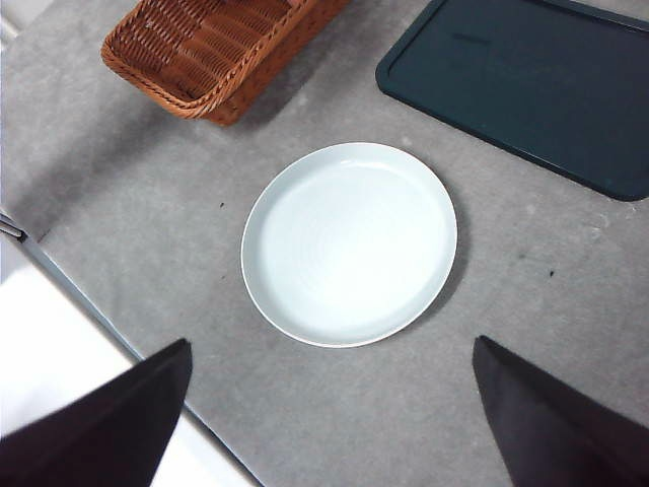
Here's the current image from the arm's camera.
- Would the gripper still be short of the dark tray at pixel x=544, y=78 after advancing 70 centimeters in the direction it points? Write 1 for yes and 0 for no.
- 0
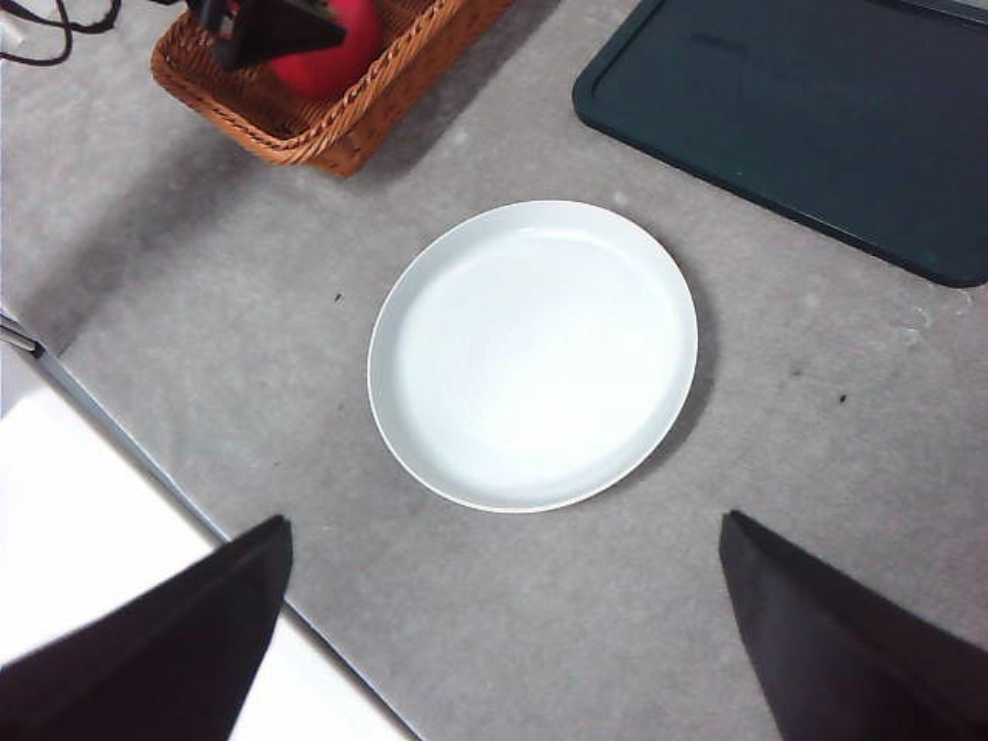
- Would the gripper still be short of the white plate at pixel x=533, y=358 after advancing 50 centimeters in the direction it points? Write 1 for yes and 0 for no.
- 0
